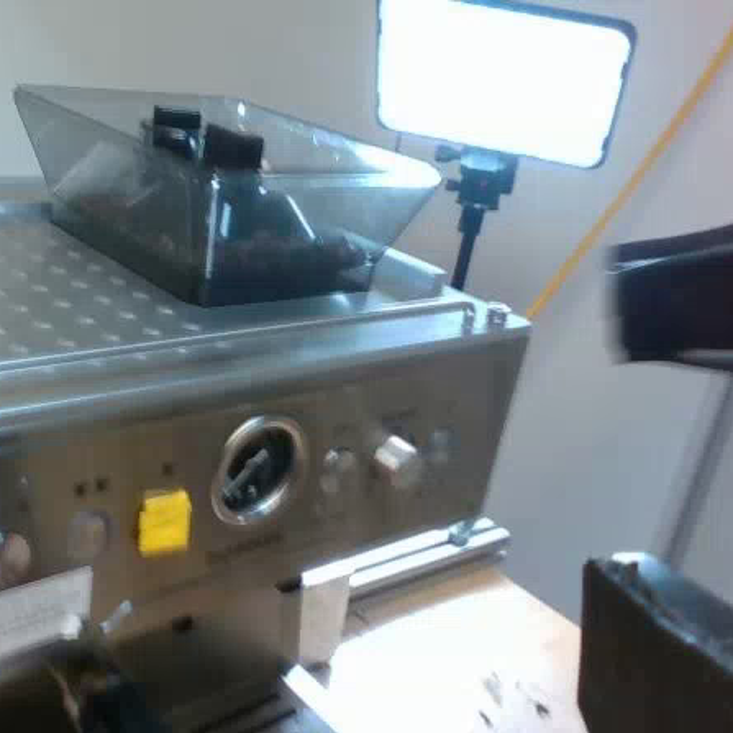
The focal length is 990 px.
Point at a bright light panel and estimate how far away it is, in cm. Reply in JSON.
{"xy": [504, 74], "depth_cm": 101.5}
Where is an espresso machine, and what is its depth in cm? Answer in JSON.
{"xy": [192, 492], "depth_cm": 34.9}
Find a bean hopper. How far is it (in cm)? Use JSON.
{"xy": [225, 189], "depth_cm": 39.5}
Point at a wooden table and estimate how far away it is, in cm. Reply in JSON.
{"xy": [471, 656], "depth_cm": 75.2}
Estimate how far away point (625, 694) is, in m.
0.11
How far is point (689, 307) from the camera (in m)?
0.25
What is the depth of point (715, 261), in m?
0.24
